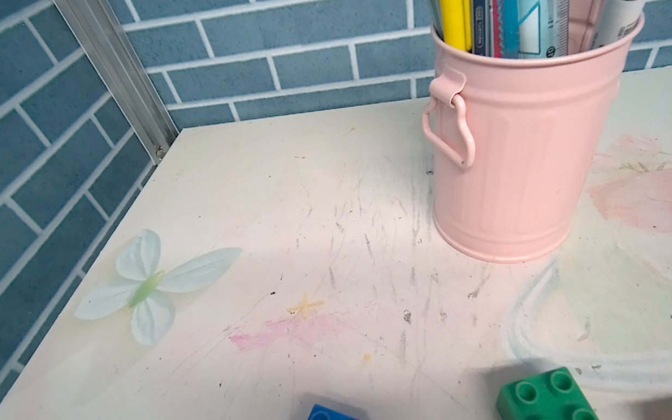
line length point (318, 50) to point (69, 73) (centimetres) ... 25
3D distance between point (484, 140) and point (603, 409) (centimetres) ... 13
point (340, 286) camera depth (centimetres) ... 24
